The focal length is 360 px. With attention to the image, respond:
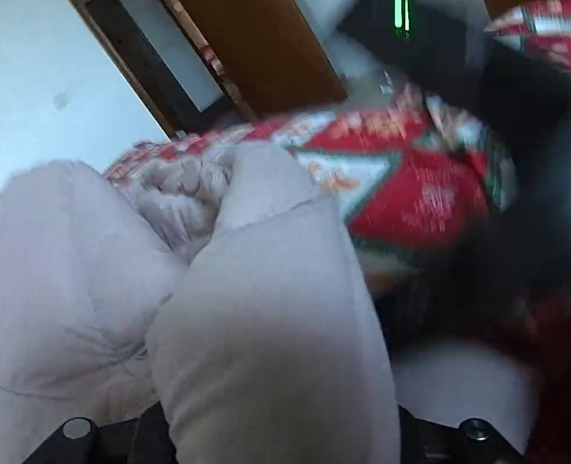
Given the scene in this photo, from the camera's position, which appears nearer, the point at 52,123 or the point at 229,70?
the point at 52,123

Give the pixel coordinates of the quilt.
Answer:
[415, 190]

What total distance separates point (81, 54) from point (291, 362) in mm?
2375

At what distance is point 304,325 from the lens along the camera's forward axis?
0.073m

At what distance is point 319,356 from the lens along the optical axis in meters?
0.070

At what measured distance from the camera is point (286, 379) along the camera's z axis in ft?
0.218

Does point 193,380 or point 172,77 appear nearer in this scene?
point 193,380

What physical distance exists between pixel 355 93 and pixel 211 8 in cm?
115.5

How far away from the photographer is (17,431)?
0.111 meters

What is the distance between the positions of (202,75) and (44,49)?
7.778 feet

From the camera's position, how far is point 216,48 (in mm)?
2391

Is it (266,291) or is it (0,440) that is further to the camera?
(0,440)

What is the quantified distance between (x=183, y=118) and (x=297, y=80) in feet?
6.368

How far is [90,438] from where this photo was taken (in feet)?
0.213

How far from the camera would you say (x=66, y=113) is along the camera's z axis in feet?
5.765

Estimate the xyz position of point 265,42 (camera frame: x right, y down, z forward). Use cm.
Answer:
(-12.1, -122.2, 207.5)

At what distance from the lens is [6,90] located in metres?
1.476

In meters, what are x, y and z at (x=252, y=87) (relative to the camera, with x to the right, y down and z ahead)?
(-0.246, -1.091, 2.542)
